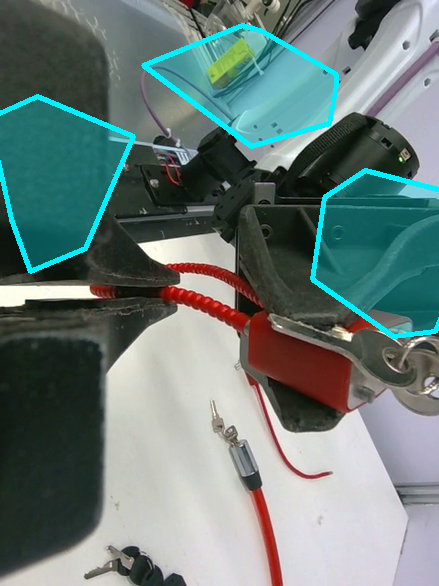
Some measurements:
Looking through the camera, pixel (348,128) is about 228 millimetres away.
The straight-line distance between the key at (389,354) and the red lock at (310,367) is 17 millimetres.
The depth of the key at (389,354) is 75 millimetres.
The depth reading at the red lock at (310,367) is 81 millimetres.
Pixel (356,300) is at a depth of 86 millimetres.
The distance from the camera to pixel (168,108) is 673 millimetres.
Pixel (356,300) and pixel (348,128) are 186 millimetres apart.
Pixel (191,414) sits 452 millimetres from the camera.
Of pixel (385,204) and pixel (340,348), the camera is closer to pixel (340,348).
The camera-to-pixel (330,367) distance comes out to 77 millimetres.
